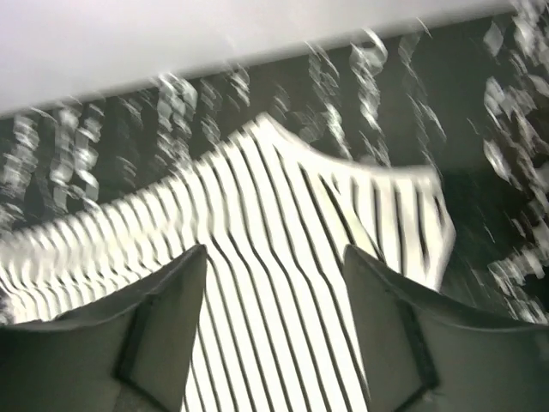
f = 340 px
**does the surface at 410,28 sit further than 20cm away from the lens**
yes

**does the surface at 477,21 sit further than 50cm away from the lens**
no

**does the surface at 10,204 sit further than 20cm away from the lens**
yes

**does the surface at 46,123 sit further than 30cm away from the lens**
yes

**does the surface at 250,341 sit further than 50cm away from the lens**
no

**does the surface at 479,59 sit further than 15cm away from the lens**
yes

